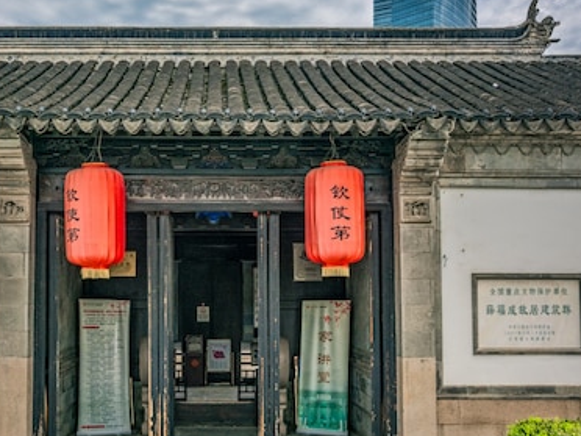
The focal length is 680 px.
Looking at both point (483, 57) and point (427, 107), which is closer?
point (427, 107)

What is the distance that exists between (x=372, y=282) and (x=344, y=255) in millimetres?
1334

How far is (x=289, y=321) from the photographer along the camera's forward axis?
519 inches

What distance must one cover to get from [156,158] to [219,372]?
237 inches

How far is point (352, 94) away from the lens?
10.2 m

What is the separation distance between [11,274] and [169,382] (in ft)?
8.44

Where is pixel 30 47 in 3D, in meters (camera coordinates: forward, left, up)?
(13.60, 5.32, 3.49)

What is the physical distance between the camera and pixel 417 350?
354 inches

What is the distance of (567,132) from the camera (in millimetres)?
9299

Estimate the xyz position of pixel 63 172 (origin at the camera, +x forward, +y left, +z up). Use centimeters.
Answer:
(892, 306, 62)

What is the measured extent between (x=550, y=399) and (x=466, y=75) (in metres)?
5.59

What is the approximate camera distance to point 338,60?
44.2 feet

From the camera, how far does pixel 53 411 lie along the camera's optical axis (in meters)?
8.93

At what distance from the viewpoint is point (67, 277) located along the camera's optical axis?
10489 mm

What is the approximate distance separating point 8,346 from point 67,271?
7.28 feet

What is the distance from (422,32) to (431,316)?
7.65 m

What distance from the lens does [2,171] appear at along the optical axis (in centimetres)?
844

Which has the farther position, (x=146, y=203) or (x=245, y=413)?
(x=245, y=413)

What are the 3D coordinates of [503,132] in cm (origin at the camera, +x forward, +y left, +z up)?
(926, -275, 111)

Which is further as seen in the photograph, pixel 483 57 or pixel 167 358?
pixel 483 57

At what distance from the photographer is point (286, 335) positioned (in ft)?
42.9
